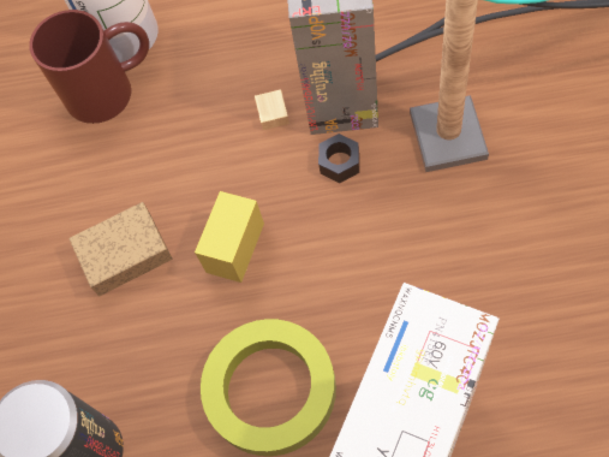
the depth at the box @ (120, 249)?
around 78.4 cm
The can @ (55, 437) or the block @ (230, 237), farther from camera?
the block
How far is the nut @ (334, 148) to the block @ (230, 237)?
around 14.7 cm
